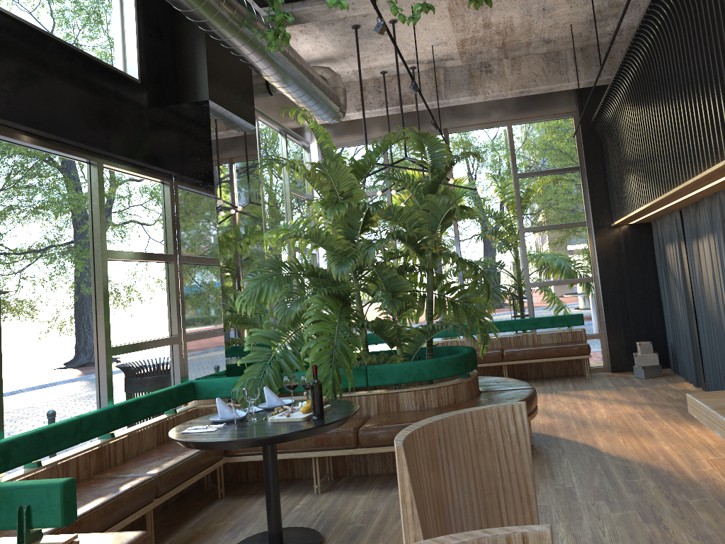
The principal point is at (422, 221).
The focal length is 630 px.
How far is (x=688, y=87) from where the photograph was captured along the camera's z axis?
188 inches

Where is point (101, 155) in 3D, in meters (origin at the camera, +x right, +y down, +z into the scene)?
(-2.36, -0.49, 4.62)

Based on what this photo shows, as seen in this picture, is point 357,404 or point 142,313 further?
point 142,313

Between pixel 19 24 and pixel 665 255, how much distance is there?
7119 mm

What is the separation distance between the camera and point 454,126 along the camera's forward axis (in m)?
9.50

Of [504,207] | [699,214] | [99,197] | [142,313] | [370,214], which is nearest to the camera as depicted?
[99,197]

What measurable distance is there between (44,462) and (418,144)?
378 cm

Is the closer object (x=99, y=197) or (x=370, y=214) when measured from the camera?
(x=99, y=197)

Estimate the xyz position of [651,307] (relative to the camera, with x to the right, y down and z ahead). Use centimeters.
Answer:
(317, 118, 872)

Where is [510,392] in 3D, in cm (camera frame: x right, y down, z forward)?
(75, 145, 534)

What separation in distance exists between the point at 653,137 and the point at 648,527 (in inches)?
147

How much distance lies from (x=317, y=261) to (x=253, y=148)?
3220 millimetres

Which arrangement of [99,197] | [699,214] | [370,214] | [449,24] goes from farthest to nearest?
1. [449,24]
2. [699,214]
3. [370,214]
4. [99,197]

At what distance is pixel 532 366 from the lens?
894 cm

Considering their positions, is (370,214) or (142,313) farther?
(370,214)

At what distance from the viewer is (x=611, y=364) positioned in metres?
8.74

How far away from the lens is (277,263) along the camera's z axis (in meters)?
5.74

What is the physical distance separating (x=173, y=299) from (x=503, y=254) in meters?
5.14

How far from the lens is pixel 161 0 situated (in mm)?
5545

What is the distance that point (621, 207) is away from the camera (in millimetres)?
8100

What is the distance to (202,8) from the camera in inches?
174

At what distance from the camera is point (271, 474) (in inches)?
145

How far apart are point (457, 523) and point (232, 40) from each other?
4.41 meters
